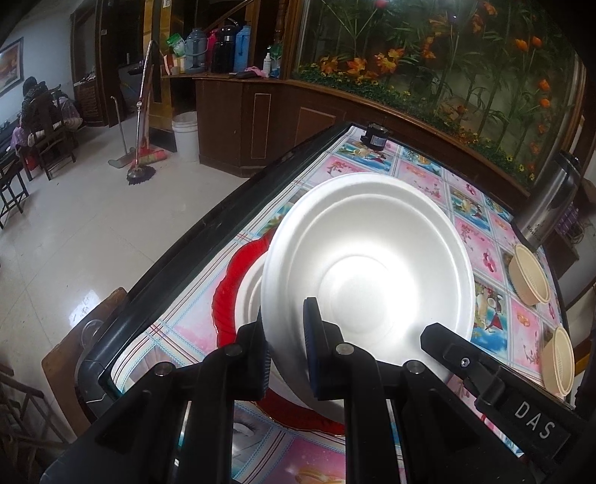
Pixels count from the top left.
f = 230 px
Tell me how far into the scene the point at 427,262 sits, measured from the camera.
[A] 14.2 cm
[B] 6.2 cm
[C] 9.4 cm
A

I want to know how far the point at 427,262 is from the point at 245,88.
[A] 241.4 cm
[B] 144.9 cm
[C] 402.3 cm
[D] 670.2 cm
B

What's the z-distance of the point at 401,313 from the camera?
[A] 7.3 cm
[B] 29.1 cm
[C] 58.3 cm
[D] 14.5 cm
D

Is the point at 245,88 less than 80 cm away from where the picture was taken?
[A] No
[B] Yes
A

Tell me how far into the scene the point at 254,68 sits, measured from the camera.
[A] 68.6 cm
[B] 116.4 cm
B

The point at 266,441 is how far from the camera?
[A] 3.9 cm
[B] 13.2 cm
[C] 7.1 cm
B

